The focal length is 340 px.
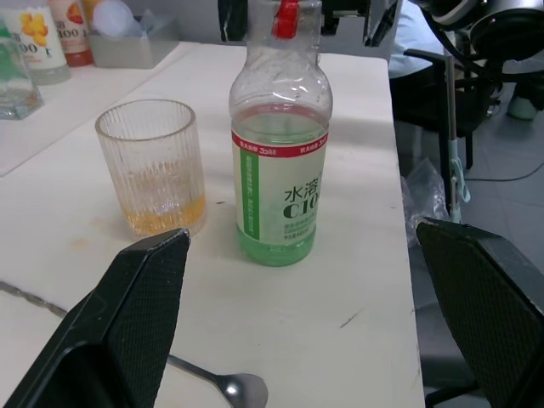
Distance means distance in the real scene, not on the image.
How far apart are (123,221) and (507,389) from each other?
28.7cm

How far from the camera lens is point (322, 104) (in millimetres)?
189

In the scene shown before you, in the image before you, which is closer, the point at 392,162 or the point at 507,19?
the point at 507,19

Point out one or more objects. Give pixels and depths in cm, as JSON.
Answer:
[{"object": "little yellow liquid", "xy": [166, 218], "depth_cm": 25.2}]

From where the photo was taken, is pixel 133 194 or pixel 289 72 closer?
pixel 289 72

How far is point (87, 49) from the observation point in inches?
22.65

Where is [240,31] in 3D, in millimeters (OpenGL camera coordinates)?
(-18, 99, -192)

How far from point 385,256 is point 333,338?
0.09m

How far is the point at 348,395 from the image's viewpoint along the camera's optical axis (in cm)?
18.4

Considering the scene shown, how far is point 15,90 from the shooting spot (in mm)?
413

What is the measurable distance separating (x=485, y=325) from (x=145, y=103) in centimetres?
26.0

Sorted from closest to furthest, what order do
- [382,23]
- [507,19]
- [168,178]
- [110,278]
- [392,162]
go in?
[110,278] → [382,23] → [168,178] → [507,19] → [392,162]

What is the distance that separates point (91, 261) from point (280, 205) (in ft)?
0.51

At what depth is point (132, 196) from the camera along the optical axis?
0.24m

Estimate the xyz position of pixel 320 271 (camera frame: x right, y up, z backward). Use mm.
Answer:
(37, -52, -253)

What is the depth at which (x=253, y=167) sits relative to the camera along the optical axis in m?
0.21

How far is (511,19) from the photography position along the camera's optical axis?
289 millimetres

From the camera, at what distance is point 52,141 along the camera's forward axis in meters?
0.39
